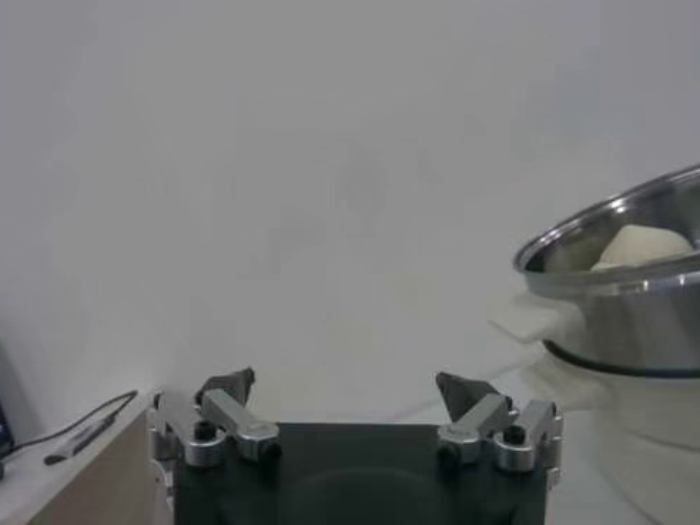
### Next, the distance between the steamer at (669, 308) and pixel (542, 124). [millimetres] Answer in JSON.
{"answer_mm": 488}

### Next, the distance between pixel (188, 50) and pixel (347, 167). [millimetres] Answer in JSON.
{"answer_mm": 291}

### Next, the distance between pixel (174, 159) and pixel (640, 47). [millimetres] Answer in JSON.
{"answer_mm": 694}

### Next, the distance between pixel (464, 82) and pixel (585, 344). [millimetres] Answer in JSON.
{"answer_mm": 480}

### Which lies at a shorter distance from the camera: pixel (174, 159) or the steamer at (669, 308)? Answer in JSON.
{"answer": "steamer at (669, 308)"}

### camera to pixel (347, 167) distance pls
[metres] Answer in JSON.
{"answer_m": 0.699}

